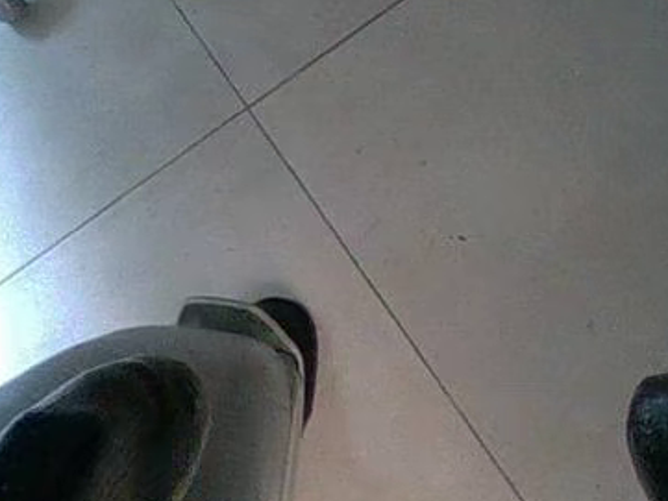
Find the distance between the point at (583, 97) and the camera. A rough figure will do. Write numbers in words.
Answer:
sixty-four centimetres
Distance of the point at (406, 100) relative to the point at (546, 202)? A rough figure will do. Write numbers in words.
Answer:
fifteen centimetres
Give me the range from the camera to the point at (546, 202). A rough figure will do. Write numbers in words.
Answer:
sixty-three centimetres
How far off is the point at (583, 97) from the point at (178, 50)? A rough figure will do. Write numbers in words.
Answer:
thirty-four centimetres
Estimate depth: the point at (178, 50). A rough figure will do. Write numbers in words.
Answer:
sixty-four centimetres
What depth does the camera see the point at (76, 294) at? A rough figure will do. Write numbers in words.
Answer:
sixty-four centimetres
